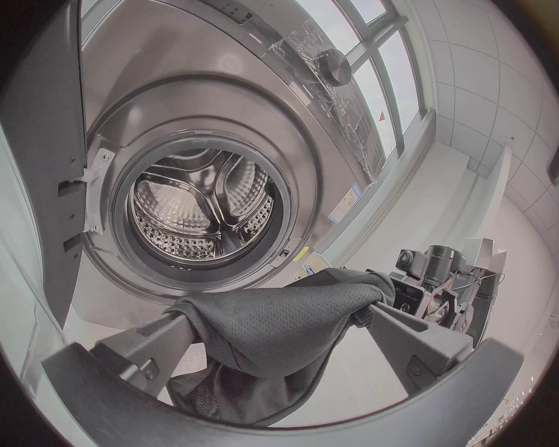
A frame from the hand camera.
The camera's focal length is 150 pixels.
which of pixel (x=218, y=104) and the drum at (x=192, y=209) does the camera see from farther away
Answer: drum at (x=192, y=209)
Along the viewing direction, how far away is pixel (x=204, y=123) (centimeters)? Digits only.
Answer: 15
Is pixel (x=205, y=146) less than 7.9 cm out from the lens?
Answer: no
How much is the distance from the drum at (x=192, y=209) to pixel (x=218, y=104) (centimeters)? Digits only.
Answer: 43
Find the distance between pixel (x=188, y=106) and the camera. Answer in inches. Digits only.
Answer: 5
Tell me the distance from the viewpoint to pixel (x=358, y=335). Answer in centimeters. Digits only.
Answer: 104
